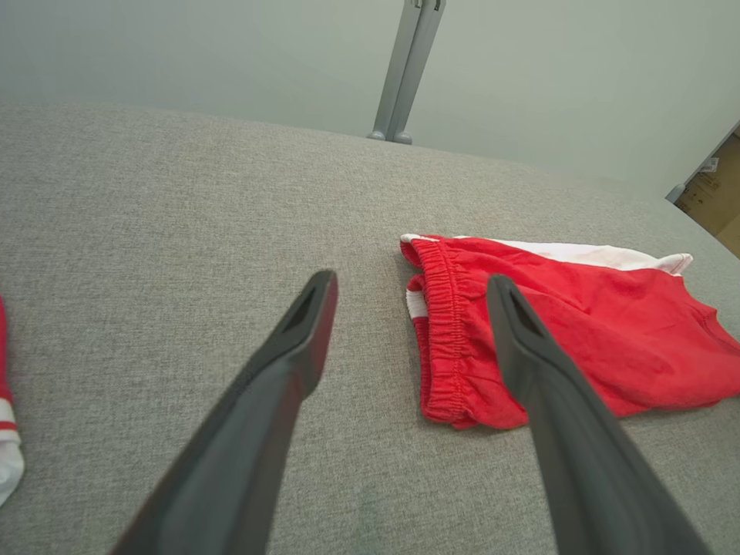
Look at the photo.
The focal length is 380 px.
Operator: Along the viewing direction, how far away is the metal post at (405,69), in millimetres? Number only.
Robot: 607
Operator: From this vantage point, how far off is the spot at pixel (25,437), in millimetres? Number only.
Robot: 154
Operator: How much distance lies between the spot at pixel (332,51) and the metal post at (405,69), point to point, in millimetres? Number only.
Robot: 130
Operator: What distance is the spot at pixel (429,95) from the camera at, in millimetres? Number only.
Robot: 655
